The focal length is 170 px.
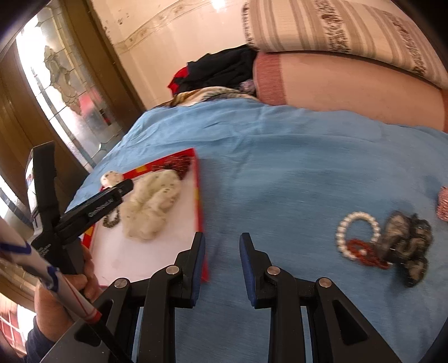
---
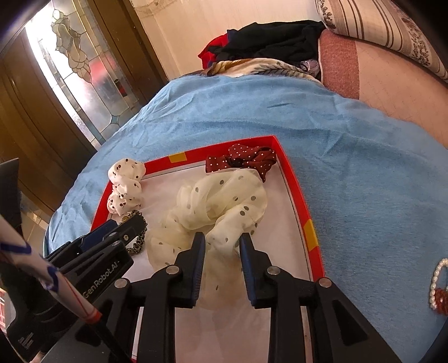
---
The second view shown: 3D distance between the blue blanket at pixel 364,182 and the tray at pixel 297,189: 109 mm
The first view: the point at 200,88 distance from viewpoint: 558 mm
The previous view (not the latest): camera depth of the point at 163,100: 1055 mm
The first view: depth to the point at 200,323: 158 mm
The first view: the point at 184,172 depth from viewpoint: 332 mm
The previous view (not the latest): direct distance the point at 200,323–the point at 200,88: 678 mm
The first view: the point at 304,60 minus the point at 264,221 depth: 112 mm
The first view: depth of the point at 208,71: 579 mm
